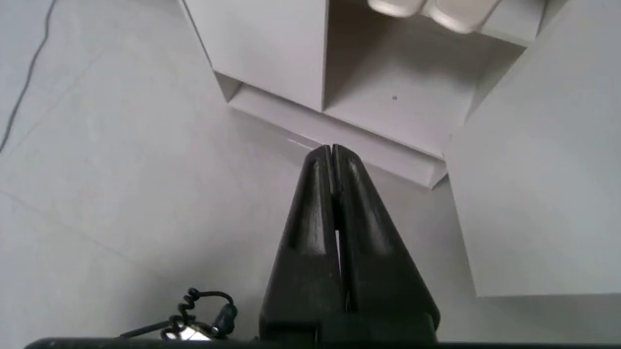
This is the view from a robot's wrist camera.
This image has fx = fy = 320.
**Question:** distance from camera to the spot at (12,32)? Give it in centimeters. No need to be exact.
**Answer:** 102 centimeters.

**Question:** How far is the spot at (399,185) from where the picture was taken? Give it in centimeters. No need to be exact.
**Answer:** 74 centimeters.

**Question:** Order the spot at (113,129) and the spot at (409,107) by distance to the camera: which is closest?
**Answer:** The spot at (409,107).

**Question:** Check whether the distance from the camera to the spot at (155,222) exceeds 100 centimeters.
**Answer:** Nope.

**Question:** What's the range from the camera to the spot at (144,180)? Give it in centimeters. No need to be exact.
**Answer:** 77 centimeters.

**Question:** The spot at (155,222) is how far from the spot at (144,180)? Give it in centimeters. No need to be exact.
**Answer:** 11 centimeters.

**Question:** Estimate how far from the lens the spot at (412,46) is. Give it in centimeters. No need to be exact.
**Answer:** 73 centimeters.

